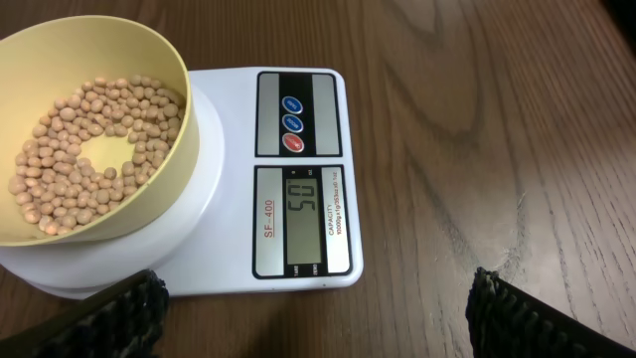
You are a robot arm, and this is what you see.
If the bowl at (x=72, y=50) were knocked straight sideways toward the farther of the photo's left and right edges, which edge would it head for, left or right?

right

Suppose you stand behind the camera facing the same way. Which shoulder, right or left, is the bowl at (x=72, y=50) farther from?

right

